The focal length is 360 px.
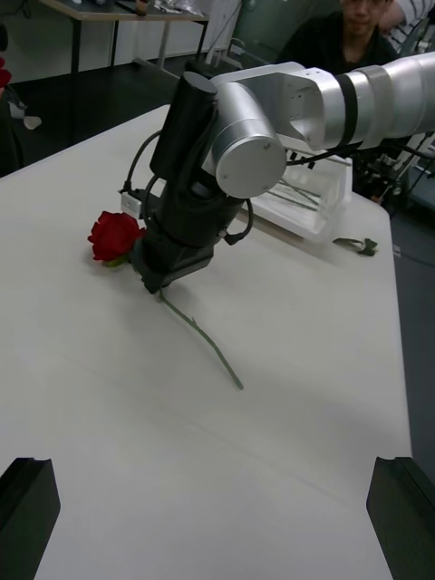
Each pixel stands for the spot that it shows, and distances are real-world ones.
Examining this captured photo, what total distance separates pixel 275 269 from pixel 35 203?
0.416m

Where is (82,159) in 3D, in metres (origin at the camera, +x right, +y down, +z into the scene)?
(-0.261, -0.258, 0.697)

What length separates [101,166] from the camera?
702 mm

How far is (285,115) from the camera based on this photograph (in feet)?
1.188

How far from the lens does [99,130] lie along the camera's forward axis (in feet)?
7.837

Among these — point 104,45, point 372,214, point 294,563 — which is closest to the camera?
point 294,563

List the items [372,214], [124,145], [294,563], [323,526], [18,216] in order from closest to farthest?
1. [294,563]
2. [323,526]
3. [18,216]
4. [124,145]
5. [372,214]

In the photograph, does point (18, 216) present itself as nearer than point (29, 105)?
Yes

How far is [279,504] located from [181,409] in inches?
5.53

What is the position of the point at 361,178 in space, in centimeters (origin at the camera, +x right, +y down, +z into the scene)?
(44.0, -33.7, 106.8)

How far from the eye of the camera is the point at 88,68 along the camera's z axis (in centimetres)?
305.4

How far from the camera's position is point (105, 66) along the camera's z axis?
10.657 ft

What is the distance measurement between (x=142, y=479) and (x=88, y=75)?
3494 millimetres

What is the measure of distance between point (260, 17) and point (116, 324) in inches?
208.45

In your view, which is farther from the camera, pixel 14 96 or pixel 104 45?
pixel 104 45

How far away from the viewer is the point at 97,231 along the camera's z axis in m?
0.480

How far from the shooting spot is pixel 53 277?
0.470m

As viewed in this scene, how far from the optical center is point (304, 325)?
1.870ft

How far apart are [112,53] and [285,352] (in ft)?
12.123

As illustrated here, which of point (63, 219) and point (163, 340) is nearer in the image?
point (163, 340)

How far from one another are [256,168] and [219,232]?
9.9 centimetres

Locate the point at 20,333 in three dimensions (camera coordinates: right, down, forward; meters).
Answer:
(-0.220, 0.048, 0.399)

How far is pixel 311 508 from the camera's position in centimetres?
37.1
